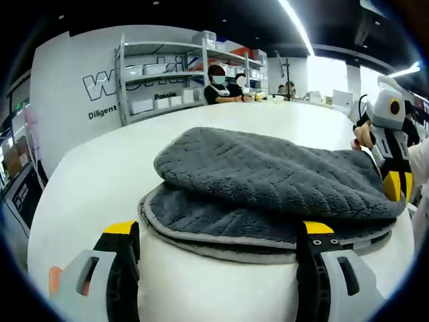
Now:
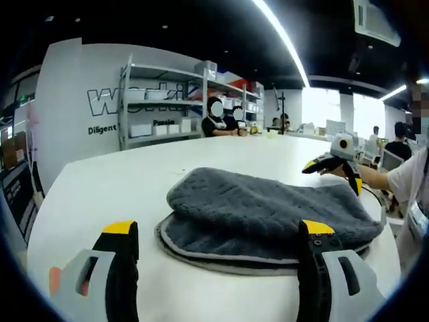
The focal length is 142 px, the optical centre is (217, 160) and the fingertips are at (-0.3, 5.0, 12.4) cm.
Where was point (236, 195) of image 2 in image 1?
[237, 156]
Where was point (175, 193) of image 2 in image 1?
[163, 158]
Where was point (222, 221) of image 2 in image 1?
[218, 188]
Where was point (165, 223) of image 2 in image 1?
[151, 196]
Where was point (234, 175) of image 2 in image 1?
[236, 133]
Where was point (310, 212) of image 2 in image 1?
[330, 179]
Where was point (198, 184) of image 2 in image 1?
[191, 146]
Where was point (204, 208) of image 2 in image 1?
[196, 174]
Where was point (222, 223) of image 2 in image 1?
[218, 191]
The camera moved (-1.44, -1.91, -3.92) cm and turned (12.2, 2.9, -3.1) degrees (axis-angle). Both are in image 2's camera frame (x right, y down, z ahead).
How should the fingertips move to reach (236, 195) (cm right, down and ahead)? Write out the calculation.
In image 1: (237, 156)
Lens distortion: small
Without the rotation = (237, 156) rotated by (-12.2, -2.9, 3.1) degrees = (229, 187)
Parallax in y = 187 - 195 = -8 px, too small to triangulate
Estimated depth ~ 19.1 cm
Right of the camera = (x - centre x) * depth / focal length = (236 - 217) * 19.1 / 142 = 2.6 cm
Down from the camera = (y - centre y) * depth / focal length = (195 - 160) * 19.1 / 142 = 4.7 cm
Offset = (right, down, depth) - fingertips = (2.6, 4.7, 19.1) - (-0.3, 5.0, 12.4) = (2.9, -0.3, 6.7) cm
Is that point where the fingertips would close? no
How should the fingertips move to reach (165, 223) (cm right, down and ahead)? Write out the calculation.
In image 1: (151, 196)
Lens distortion: significant, but it mostly cancels in the depth
Without the rotation = (151, 196) rotated by (-12.2, -2.9, 3.1) degrees = (133, 228)
Parallax in x = 133 - 165 = -32 px
Pixels from centre = 133 - 217 = -84 px
Depth = (focal length * move right - pixels from centre * move ahead) / parallax = (142 * (-1.44) - (-84) * (-3.92)) / (-32) = (-204.48 - 329.28) / (-32) = -533.76 / (-32) = 16.7 cm
Right of the camera ~ -6.8 cm
Down from the camera ~ 8.3 cm
Offset = (right, down, depth) - fingertips = (-6.8, 8.3, 16.7) - (-0.3, 5.0, 12.4) = (-6.5, 3.3, 4.3) cm
Is that point where the fingertips would close? no
